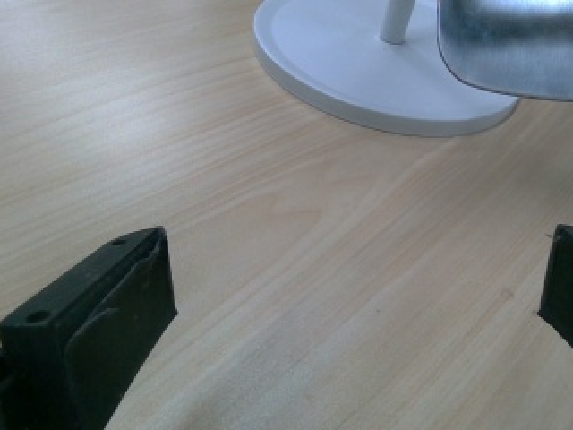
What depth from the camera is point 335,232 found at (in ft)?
0.585

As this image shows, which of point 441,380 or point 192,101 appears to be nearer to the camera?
point 441,380

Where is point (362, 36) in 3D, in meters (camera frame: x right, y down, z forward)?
(0.057, -0.133, 0.285)

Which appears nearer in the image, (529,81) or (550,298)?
(550,298)

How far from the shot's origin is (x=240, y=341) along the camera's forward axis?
14.2cm

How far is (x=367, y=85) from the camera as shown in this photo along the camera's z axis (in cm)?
24.2

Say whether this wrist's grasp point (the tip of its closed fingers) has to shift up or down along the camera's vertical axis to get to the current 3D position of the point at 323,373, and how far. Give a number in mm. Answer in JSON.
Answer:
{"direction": "down", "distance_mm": 50}

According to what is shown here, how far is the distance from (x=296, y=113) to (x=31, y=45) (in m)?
0.172

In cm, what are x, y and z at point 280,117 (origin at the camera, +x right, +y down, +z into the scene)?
(-0.3, -5.7, 22.9)

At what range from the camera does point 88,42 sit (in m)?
0.261

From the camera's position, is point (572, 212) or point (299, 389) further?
point (572, 212)

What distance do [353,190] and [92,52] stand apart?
7.48 inches

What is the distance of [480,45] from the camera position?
6.17 inches

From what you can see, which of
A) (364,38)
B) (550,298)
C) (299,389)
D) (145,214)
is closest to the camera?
(550,298)

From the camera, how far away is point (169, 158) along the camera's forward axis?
0.199m

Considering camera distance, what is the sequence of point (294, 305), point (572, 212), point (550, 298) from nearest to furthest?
point (550, 298) < point (294, 305) < point (572, 212)

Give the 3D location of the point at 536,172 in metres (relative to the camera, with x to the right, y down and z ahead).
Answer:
(0.149, -0.025, 0.220)

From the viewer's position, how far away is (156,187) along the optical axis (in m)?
0.186

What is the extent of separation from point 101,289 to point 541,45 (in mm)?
185

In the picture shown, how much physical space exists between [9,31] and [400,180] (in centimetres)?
26.3

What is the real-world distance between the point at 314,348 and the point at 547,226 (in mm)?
142

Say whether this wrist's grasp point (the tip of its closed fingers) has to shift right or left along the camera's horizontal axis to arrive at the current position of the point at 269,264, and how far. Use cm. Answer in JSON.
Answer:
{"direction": "left", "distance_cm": 2.6}

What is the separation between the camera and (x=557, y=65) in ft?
0.501

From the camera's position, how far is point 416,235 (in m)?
0.181

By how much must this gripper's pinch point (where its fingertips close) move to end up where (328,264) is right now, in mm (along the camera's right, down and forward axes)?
(-1, 15, 55)

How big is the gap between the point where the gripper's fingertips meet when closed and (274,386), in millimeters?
61

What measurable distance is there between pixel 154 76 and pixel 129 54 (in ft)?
0.099
